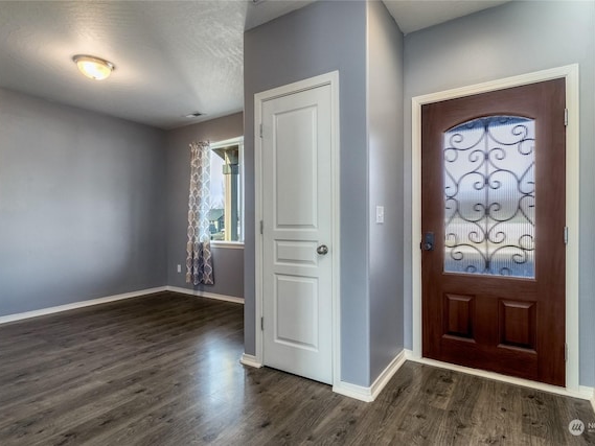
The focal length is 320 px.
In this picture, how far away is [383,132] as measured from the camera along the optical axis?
2.29 meters

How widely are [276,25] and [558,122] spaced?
213cm

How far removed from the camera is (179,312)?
4.25m

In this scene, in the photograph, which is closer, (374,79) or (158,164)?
(374,79)

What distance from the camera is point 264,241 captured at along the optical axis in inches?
101

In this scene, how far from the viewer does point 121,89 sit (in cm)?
396

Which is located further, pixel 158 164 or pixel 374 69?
pixel 158 164

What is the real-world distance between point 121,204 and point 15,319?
1926mm

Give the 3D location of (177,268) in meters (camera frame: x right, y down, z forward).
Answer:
(-2.02, 0.78, 5.54)

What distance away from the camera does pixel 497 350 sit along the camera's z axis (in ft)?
7.49

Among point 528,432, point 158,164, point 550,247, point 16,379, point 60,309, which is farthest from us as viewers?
point 158,164

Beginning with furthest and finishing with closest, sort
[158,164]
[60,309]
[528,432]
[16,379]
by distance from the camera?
[158,164]
[60,309]
[16,379]
[528,432]

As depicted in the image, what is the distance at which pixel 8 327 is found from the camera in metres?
3.75

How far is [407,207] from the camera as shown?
2.63 metres

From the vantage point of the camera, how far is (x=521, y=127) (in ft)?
7.23

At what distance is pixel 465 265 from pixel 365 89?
1510 mm

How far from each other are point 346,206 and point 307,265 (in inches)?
20.8

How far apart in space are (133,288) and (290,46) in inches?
176

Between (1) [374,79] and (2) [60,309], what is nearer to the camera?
(1) [374,79]

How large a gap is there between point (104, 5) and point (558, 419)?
4.06m

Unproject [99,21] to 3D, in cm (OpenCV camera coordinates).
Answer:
(-156, -160, 262)

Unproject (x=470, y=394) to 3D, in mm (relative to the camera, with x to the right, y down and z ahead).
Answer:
(1148, 1139, 2082)

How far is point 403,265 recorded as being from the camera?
2642 mm
